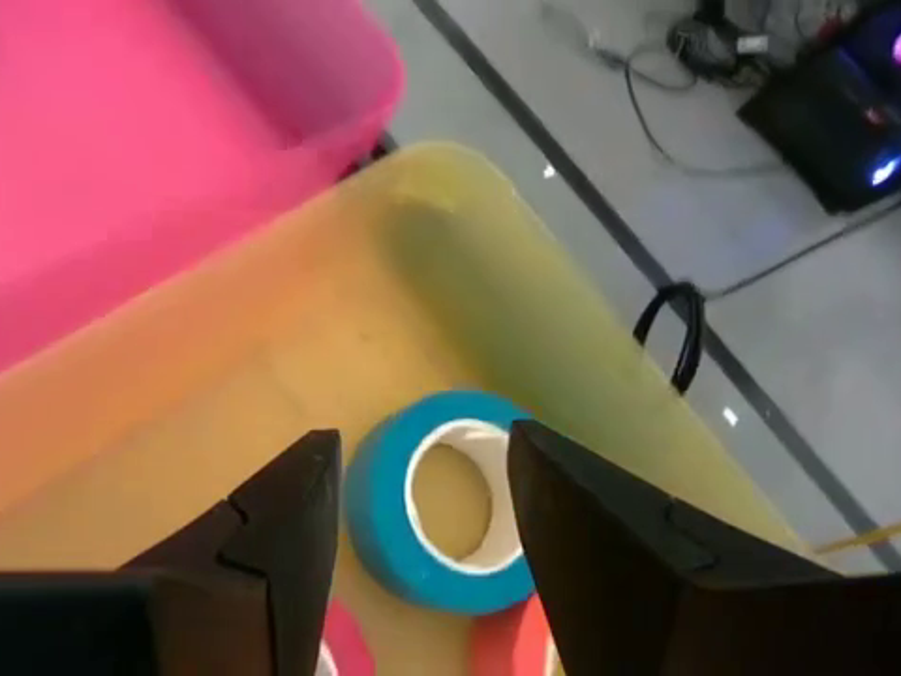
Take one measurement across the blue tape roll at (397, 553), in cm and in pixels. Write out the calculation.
True size ≈ 6.0 cm
Opposite edges: (436, 393), (441, 609)
Size in the image = √((441 − 436)² + (609 − 393)²) = 216 px
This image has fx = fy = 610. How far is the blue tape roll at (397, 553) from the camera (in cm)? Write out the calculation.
Depth = focal length × true size / size in the image = 610 × 6.0 / 216 = 16.9 cm
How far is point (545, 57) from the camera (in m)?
1.590
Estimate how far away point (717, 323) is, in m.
1.436
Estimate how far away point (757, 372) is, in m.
1.421
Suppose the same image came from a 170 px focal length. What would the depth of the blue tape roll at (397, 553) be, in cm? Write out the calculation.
Depth = focal length × true size / size in the image = 170 × 6.0 / 216 = 4.7 cm
